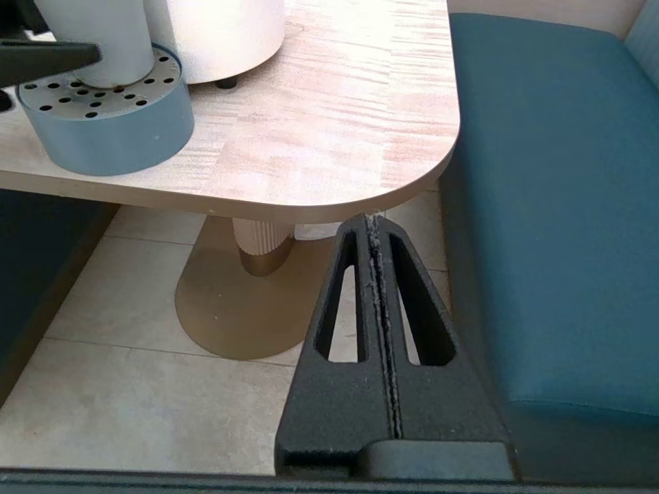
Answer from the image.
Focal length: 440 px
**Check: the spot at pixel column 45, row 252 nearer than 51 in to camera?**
Yes.

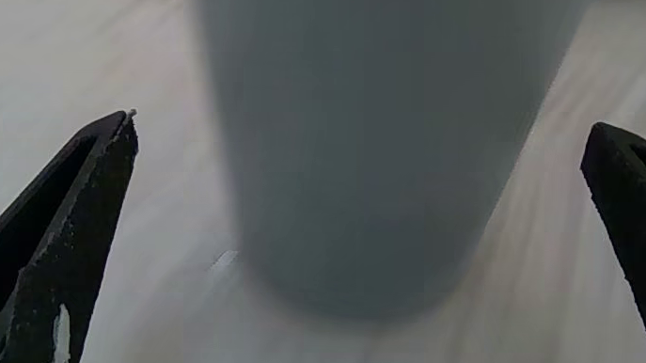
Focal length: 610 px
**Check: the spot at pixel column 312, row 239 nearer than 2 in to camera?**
No.

